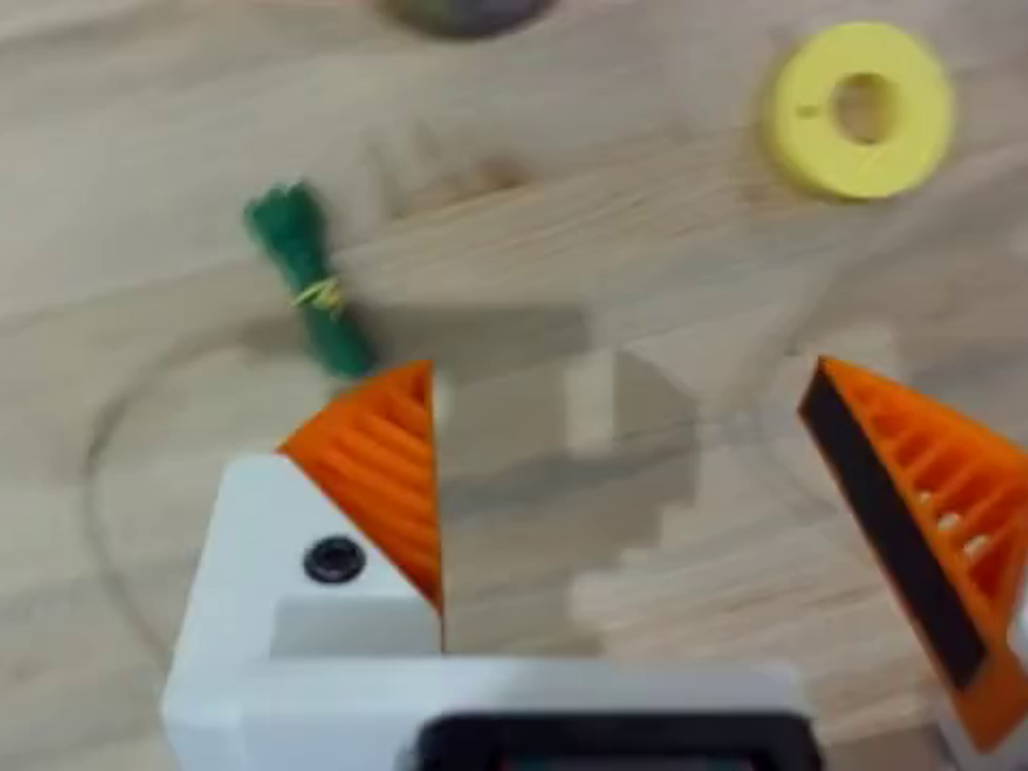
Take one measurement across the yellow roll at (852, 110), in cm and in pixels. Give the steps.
Real size ~ 9.6 cm
Edges: (772, 110), (951, 110)
Size in pixels = 951 - 772 = 179 px
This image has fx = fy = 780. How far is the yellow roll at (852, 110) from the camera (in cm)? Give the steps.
Distance from the camera = focal length * real size / size in pixels = 780 * 9.6 / 179 = 41.8 cm
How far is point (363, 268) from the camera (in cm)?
41.2
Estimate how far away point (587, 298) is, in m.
0.415
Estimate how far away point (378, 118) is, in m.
0.421
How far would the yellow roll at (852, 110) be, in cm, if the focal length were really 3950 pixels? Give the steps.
Distance from the camera = focal length * real size / size in pixels = 3950 * 9.6 / 179 = 211.8 cm
